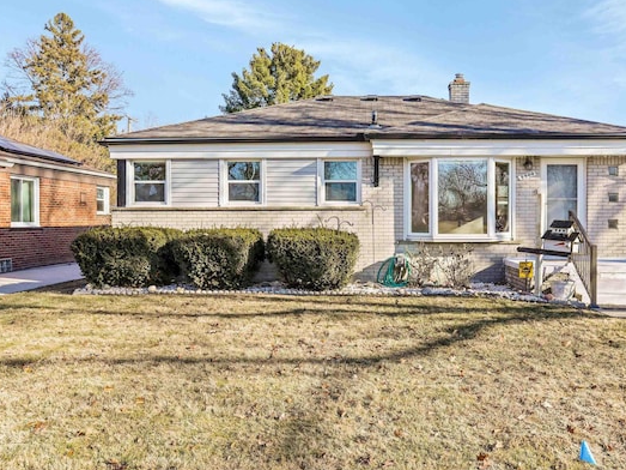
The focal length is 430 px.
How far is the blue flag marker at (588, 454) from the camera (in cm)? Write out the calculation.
Opposite edges: (583, 440), (594, 465)
Real span parallel to the image plane ≈ 19.1 cm
Span in pixels = √((594 - 583)² + (465 - 440)²) = 27 px
Depth = focal length × real span / span in pixels = 430 × 19.1 / 27 = 304.2 cm
